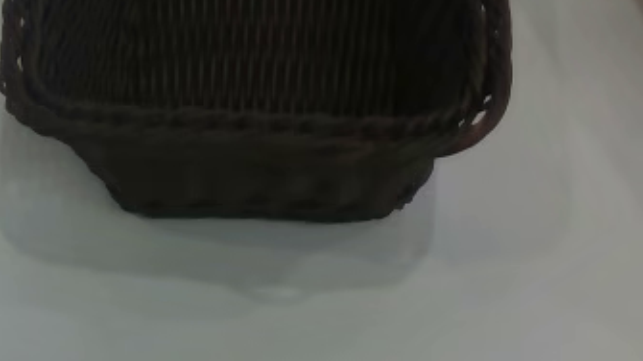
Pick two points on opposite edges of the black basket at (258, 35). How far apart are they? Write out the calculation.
Real span: about 19.6 cm
Opposite edges: (2, 41), (511, 41)
Span in pixels = 511 - 2 = 509 px
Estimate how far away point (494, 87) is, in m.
0.445
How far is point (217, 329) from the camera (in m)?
0.529
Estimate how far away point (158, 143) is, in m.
0.449
